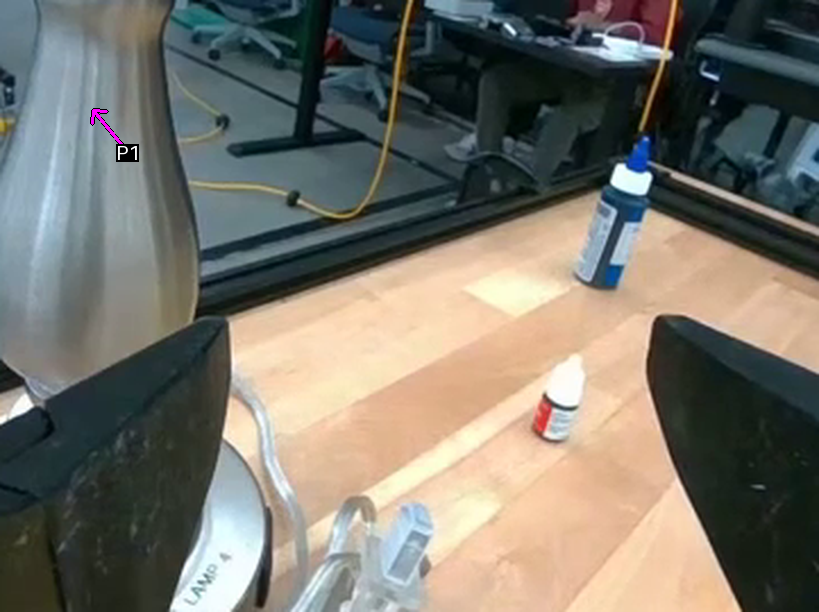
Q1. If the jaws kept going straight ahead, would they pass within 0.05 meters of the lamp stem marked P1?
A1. No.

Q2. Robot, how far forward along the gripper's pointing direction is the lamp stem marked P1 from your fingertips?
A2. 0.064 meters.

